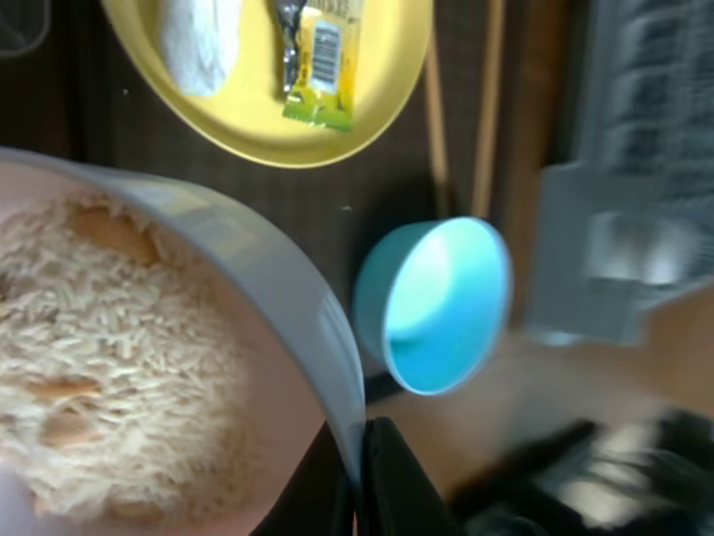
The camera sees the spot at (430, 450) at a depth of 439 millimeters.
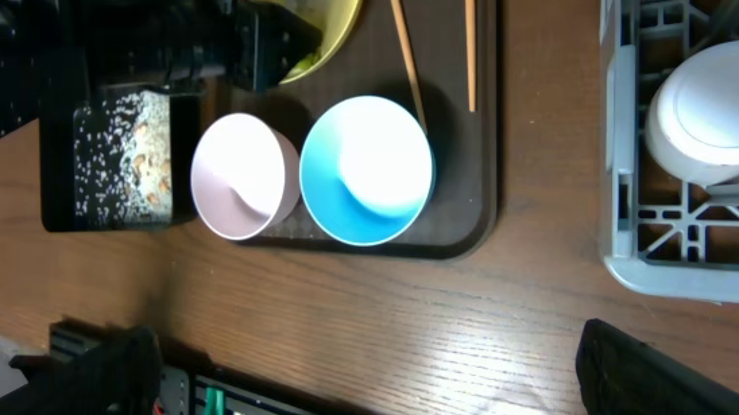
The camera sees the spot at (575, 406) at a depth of 329 millimeters.
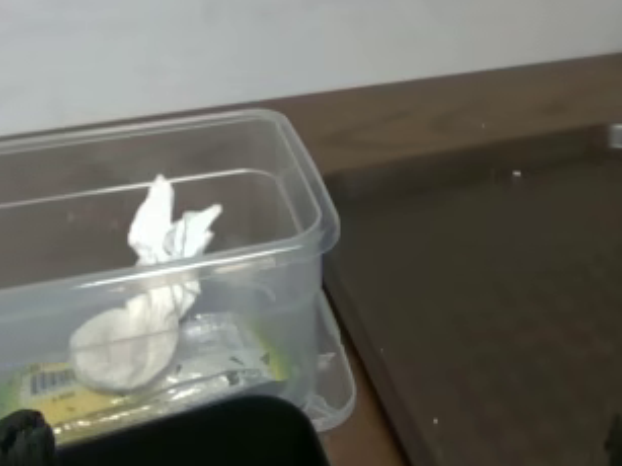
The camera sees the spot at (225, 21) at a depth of 563 millimeters.
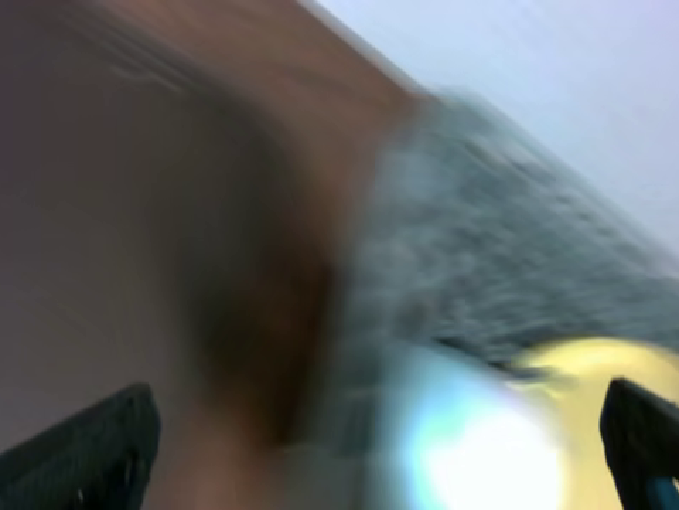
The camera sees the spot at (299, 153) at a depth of 418 millimeters.
